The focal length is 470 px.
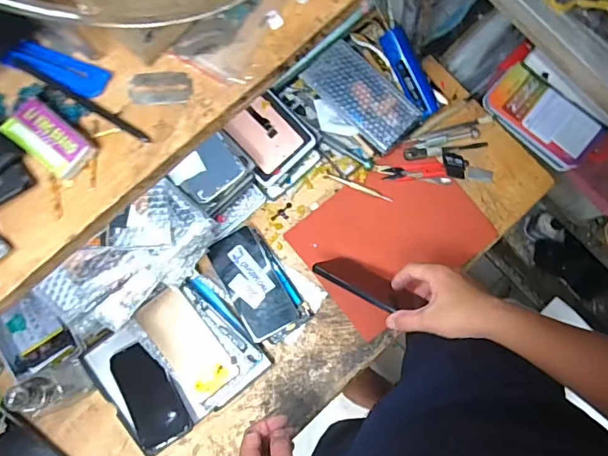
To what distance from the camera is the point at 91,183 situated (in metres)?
0.335

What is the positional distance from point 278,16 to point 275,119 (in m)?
0.353

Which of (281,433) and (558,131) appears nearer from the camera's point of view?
(281,433)

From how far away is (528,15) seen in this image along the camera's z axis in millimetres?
494

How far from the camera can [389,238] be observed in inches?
28.19

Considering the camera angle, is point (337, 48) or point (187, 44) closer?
point (187, 44)

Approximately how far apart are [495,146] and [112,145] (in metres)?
0.551

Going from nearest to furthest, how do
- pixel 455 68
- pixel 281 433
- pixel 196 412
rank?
pixel 281 433, pixel 196 412, pixel 455 68

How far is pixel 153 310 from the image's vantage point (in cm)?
69.5

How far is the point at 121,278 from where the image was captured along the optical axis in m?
0.604

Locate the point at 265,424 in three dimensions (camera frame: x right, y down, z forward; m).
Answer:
(-0.043, 0.230, 0.557)

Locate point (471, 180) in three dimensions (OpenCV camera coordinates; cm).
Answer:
(25.5, -7.3, 69.2)

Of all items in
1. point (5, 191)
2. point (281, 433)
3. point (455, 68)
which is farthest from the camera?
point (455, 68)

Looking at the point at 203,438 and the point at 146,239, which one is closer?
the point at 146,239

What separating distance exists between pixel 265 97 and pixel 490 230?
1.259 feet

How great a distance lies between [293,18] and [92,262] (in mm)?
388

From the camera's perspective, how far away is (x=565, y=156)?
683 mm

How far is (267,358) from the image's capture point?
68.5 centimetres

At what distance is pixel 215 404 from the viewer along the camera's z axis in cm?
67.4

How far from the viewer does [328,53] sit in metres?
0.696

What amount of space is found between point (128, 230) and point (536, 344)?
0.466 metres

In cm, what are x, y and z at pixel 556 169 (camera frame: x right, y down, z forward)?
(39.4, -9.2, 69.5)

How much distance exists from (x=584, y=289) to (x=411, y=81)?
0.812 metres
